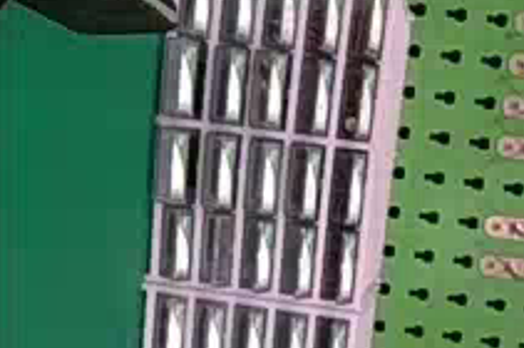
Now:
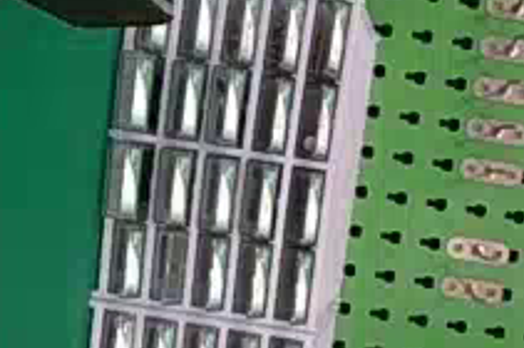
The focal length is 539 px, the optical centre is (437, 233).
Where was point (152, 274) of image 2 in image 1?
[202, 257]
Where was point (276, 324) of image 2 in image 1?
[323, 304]
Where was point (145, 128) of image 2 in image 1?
[190, 113]
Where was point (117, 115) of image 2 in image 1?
[164, 103]
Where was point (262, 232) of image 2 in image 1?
[307, 213]
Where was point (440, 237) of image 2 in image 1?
[479, 216]
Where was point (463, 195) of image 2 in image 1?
[500, 174]
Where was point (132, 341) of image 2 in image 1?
[184, 323]
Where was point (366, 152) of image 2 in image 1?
[403, 133]
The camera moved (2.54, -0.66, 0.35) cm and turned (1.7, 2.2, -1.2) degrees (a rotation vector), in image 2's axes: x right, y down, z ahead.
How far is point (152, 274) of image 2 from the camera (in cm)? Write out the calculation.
Same point in image 1: (202, 257)
Lens distortion: small
Corrected for the turn = (202, 257) rotated by (-1.7, -2.2, 1.2) degrees = (176, 268)
Shift in x = 176 − 152 = 24 px
Pixels from centre = 176 − 437 = -261 px
Depth = (focal length × move right − pixels from centre × move ahead) ÷ shift = (539 × 2.54 − (-261) × 0.35) ÷ 24 = (1369.06 − (-91.35)) ÷ 24 = 1460.41 ÷ 24 = 60.9 cm
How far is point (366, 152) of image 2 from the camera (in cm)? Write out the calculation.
Same point in image 1: (403, 133)
Lens distortion: small
Corrected for the turn = (403, 133) rotated by (-1.7, -2.2, 1.2) degrees = (384, 148)
Shift in x = 384 − 366 = 18 px
Pixels from centre = 384 − 437 = -53 px
Depth = (focal length × move right − pixels from centre × move ahead) ÷ shift = (539 × 2.54 − (-53) × 0.35) ÷ 18 = (1369.06 − (-18.55)) ÷ 18 = 1387.61 ÷ 18 = 77.1 cm
